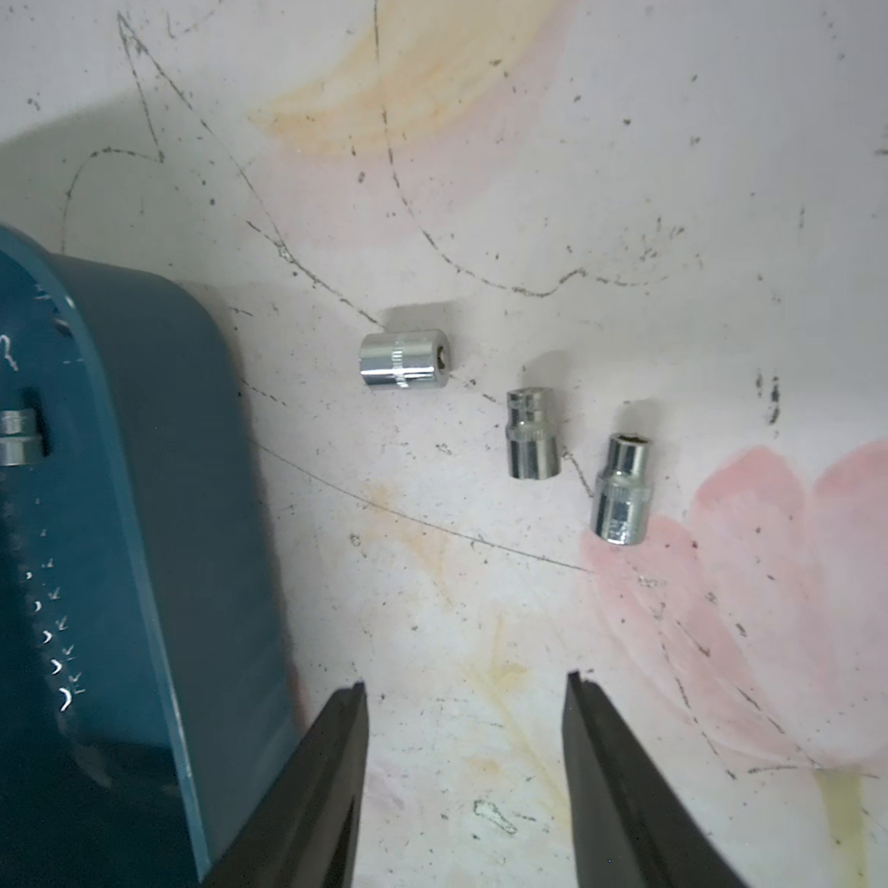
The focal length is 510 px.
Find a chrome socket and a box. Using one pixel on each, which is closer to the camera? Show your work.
Chrome socket: at (17, 439), depth ≈ 23.0 cm
Box: at (180, 451), depth ≈ 15.6 cm
Depths: 15.6 < 23.0
Closer to the camera: box
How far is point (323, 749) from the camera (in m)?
0.075
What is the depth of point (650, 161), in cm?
14.7
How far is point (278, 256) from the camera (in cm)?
18.6
